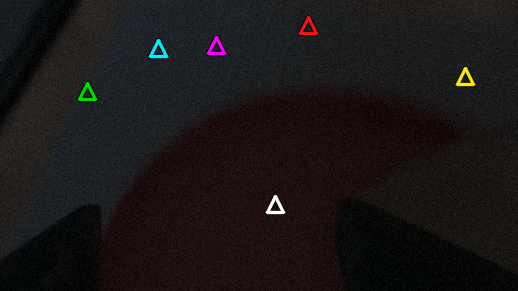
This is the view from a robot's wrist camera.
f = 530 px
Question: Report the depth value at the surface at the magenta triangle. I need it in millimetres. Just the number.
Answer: 350

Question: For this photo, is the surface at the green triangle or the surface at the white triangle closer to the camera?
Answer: surface at the white triangle

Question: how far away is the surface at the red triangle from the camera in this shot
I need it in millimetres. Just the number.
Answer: 349

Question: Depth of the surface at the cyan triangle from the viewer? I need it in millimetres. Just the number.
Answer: 355

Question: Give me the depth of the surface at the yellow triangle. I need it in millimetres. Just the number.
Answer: 314

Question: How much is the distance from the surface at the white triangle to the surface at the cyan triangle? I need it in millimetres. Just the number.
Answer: 150

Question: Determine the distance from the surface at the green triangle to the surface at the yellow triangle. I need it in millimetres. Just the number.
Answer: 224

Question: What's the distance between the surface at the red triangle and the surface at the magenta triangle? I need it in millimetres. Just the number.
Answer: 59

